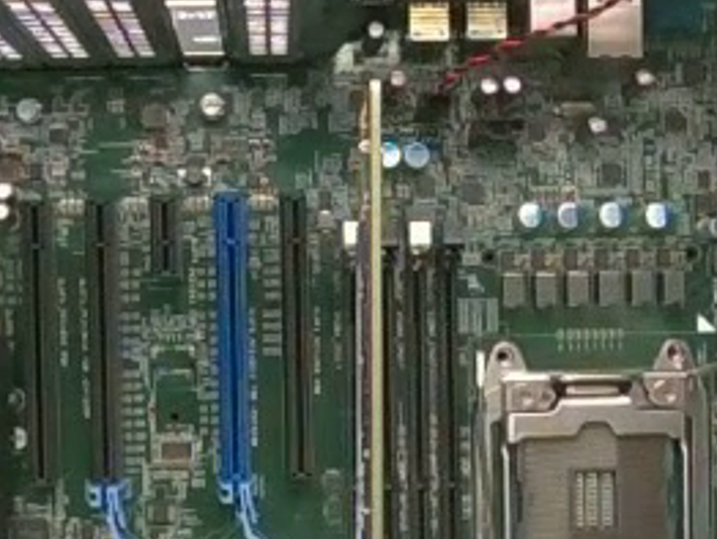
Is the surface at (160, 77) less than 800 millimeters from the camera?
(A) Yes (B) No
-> A
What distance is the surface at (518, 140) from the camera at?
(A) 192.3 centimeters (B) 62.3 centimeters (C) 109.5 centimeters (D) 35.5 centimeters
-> D
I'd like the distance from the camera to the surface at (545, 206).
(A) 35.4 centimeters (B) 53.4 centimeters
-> A
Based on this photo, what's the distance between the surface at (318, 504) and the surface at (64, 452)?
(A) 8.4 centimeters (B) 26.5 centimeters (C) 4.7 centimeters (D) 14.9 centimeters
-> A
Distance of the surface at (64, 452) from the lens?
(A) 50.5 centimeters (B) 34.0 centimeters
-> B
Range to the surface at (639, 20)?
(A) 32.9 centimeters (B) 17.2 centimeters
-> A
